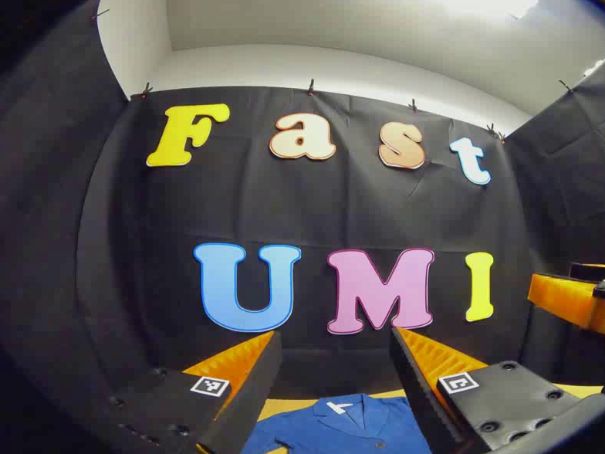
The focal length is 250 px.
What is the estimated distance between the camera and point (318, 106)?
0.889 meters

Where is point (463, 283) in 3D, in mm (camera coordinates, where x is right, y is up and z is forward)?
(567, -235, 723)

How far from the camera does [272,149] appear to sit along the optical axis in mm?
820

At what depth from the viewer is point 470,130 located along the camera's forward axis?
90.2 centimetres

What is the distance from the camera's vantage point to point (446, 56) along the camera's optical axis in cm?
139.0

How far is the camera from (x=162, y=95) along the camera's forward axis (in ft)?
2.871

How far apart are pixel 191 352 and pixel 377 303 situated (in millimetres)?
651

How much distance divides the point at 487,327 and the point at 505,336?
0.479ft

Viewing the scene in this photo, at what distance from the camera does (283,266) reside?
28.60 inches

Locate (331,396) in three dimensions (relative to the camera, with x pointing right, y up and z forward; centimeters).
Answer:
(7.8, -66.4, 65.8)

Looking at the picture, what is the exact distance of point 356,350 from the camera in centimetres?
69.0

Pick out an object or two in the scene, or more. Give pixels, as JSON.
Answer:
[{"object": "blue garment", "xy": [347, 441]}]

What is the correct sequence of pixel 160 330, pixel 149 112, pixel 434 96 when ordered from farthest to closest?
pixel 434 96 > pixel 149 112 > pixel 160 330

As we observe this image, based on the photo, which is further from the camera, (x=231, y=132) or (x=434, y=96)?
(x=434, y=96)

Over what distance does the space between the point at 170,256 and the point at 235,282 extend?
24.4 centimetres

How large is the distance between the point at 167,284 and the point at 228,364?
74.1 cm

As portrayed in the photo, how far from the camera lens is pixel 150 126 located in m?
0.826

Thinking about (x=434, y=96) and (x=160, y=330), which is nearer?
(x=160, y=330)
